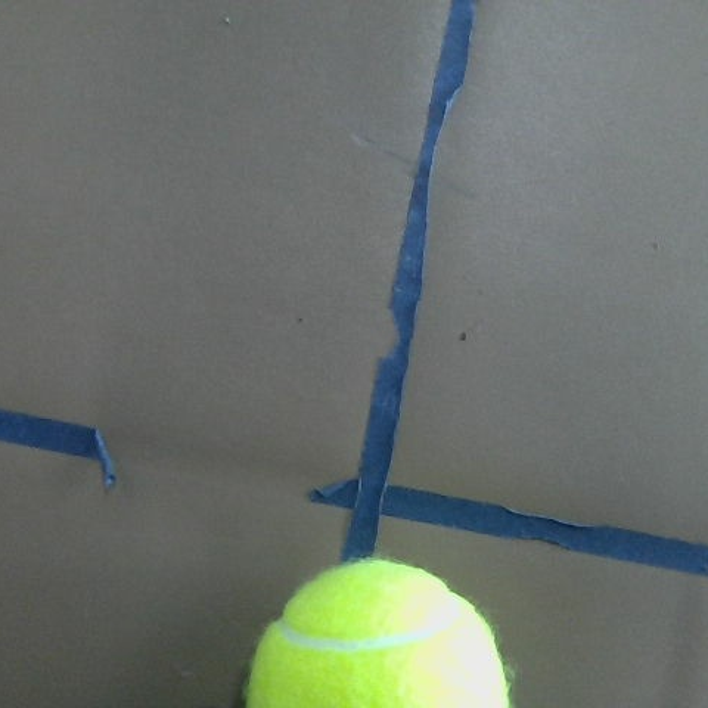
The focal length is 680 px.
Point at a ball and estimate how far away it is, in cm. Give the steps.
Location: (375, 634)
Edge pixels: (264, 633), (491, 633)
Size in pixels = 491 - 264 = 227 px
Real size ~ 6.0 cm
Depth = focal length * real size / size in pixels = 680 * 6.0 / 227 = 18.0 cm
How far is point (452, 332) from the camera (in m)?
0.231
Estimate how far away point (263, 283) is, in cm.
23.1
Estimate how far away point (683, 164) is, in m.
0.240
